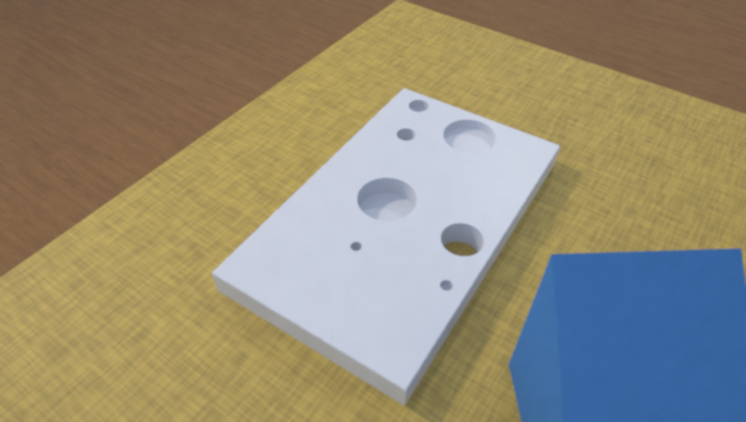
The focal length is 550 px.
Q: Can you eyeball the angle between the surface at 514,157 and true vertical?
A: 90°
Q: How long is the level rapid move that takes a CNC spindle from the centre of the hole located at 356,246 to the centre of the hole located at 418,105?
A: 5.0 inches
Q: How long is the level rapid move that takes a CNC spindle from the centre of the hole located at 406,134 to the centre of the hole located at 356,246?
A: 3.7 inches
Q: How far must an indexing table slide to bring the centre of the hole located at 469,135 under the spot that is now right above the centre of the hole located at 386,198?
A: 3.0 inches
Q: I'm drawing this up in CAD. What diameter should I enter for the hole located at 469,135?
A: 1.3 inches
